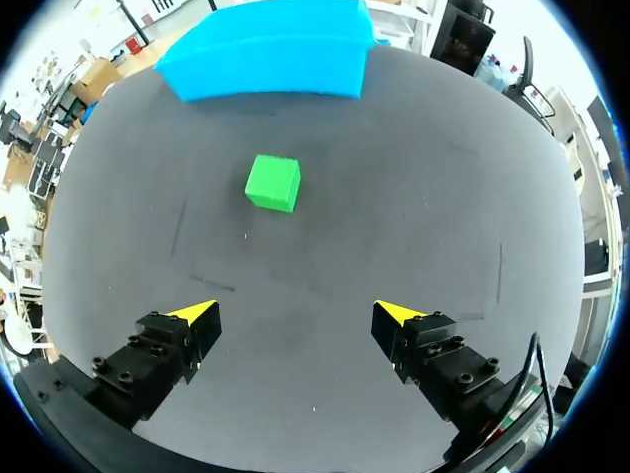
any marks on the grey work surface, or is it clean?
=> It has a few thin dark scuff lines and some small light specks.
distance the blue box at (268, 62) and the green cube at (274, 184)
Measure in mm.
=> approximately 127 millimeters
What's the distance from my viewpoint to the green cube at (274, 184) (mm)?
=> approximately 128 millimeters
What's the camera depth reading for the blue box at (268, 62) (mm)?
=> approximately 140 millimeters
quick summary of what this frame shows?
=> A wide-angle view past two black gripper fingers with yellow tips, looking at a grey surface holding a green block and a bright blue container, with a cluttered room behind.
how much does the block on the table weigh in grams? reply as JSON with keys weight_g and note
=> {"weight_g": null, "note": "can't tell the weight from a photo"}
